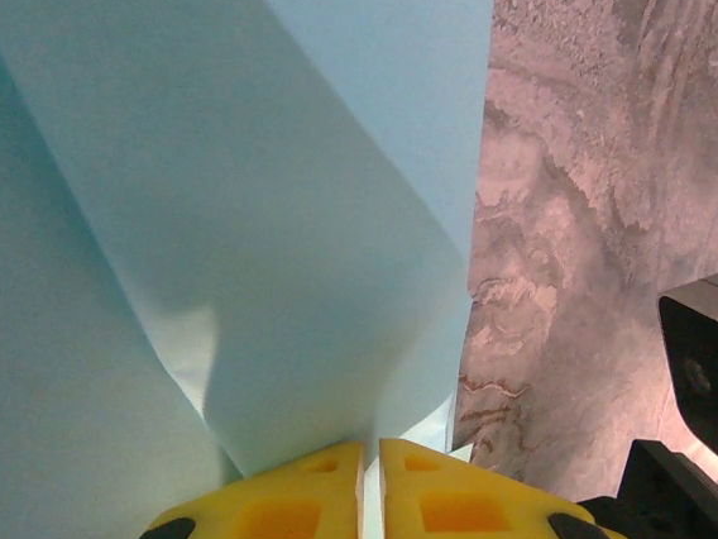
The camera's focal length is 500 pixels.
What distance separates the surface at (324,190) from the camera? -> Approximately 7.0 centimetres
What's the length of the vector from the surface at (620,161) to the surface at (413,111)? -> Approximately 9.0 centimetres
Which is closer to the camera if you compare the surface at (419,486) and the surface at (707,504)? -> The surface at (419,486)
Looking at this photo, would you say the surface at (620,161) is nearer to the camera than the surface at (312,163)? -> No
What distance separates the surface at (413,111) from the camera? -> Approximately 8.0 centimetres
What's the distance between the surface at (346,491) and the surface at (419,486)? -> Approximately 1.0 centimetres
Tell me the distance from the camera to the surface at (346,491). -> Approximately 6.9 centimetres
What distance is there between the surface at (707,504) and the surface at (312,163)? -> Approximately 13.9 centimetres
